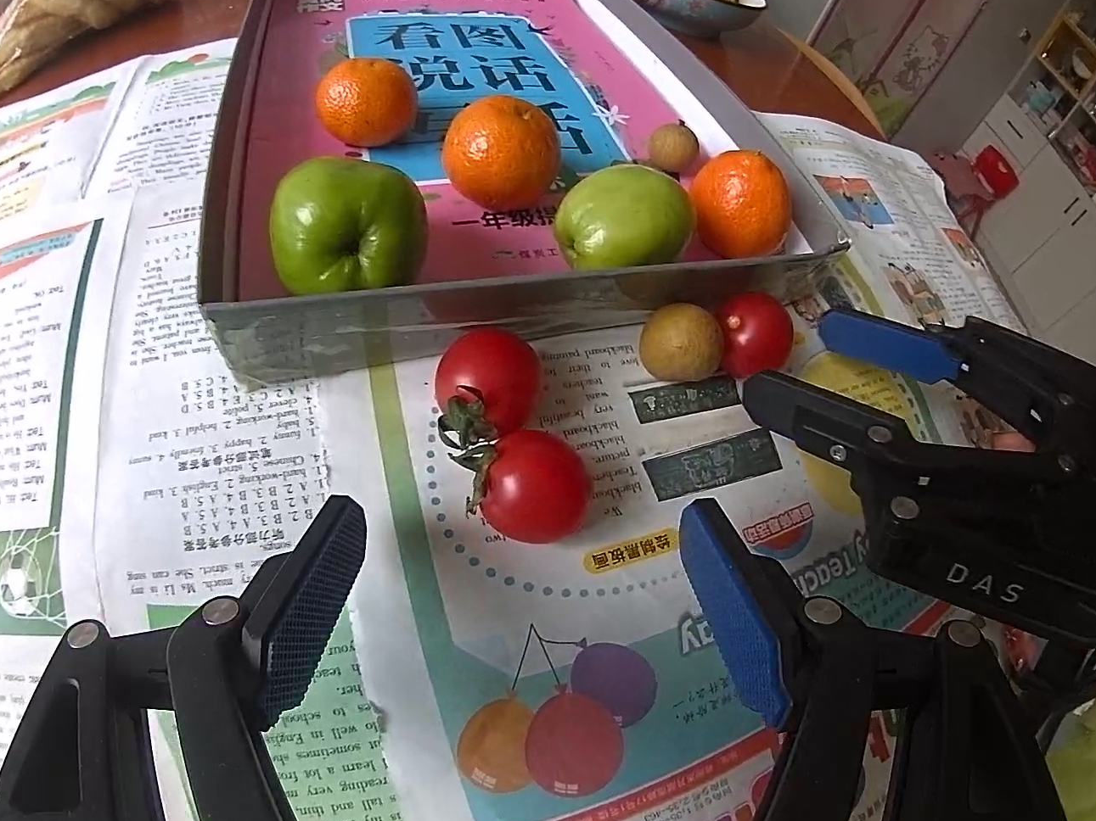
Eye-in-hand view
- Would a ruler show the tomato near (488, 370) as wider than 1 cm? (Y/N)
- Y.
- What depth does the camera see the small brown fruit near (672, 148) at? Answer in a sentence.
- The small brown fruit near (672, 148) sits about 20.5 cm away.
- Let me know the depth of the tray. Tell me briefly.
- Approximately 27.7 cm.
